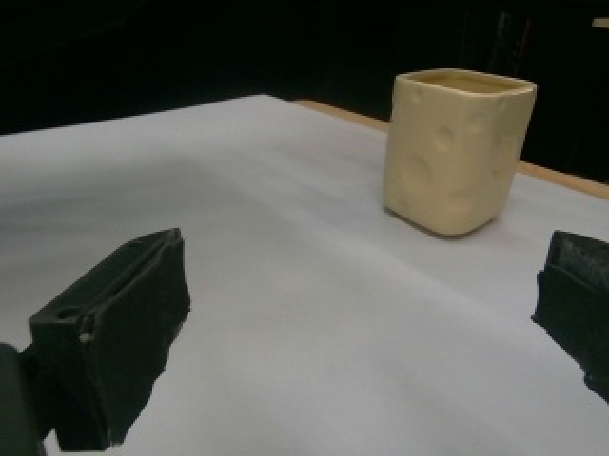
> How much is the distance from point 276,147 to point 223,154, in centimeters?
6.5 centimeters
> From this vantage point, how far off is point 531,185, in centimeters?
41.3 centimeters
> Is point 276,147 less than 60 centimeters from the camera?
yes
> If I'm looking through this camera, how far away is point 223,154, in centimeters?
47.3 centimeters
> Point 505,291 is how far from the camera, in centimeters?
26.2 centimeters
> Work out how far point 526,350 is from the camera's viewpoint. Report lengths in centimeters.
21.8 centimeters
